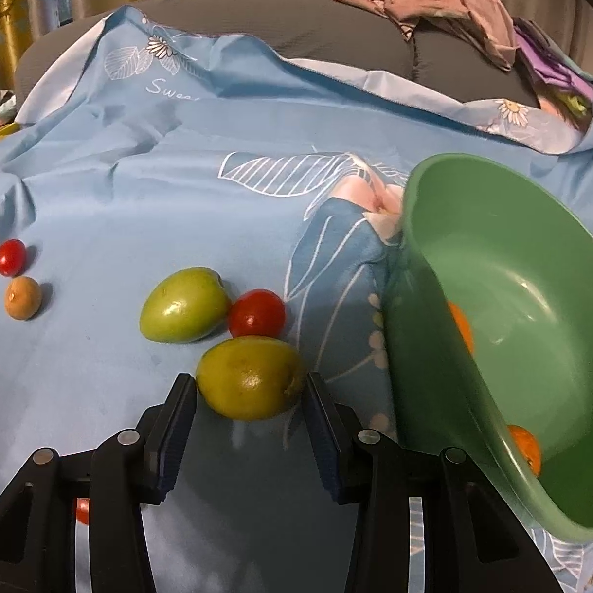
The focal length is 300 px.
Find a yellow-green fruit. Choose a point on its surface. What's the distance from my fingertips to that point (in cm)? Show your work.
Where the fingertips would meet: at (255, 386), depth ≈ 12.9 cm
Yellow-green fruit: at (251, 377), depth ≈ 10.0 cm
Forward = object depth − fingertip depth = 10.0 − 12.9 = -2.9 cm
Right of the fingertips ≈ -0.1 cm
Down from the fingertips ≈ -1.1 cm
Straight-line distance = √(forward² + right² + down²) = √((-2.9)² + (-0.1)² + (-1.1)²) = 3.1 cm
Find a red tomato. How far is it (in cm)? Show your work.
Location: (257, 314)
Opposite edges: (228, 313), (286, 313)
Size in pixels = 286 − 228 = 58 px
Real size ≈ 2.6 cm
Distance = focal length × real size ÷ size in pixels = 300 × 2.6 ÷ 58 = 13.4 cm
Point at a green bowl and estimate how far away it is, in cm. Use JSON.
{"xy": [424, 360], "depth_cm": 8.1}
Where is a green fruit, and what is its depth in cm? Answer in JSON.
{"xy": [183, 306], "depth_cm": 12.8}
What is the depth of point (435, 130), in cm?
32.5
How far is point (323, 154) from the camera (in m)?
0.19
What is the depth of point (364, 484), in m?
0.06
